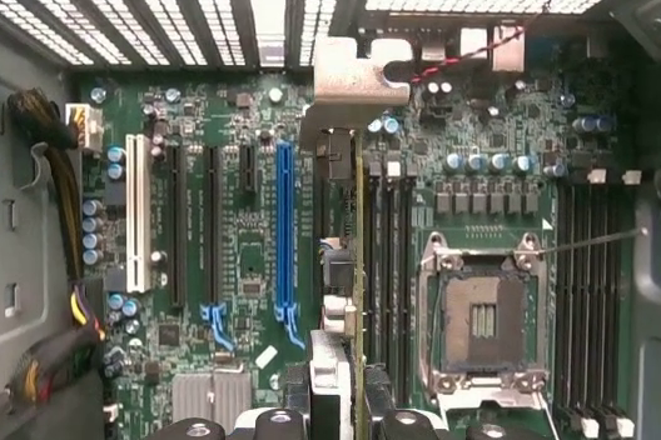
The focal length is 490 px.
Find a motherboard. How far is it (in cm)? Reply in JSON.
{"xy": [218, 240], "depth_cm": 27.8}
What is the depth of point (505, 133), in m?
0.286
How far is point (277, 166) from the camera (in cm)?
27.5
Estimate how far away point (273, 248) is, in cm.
28.3
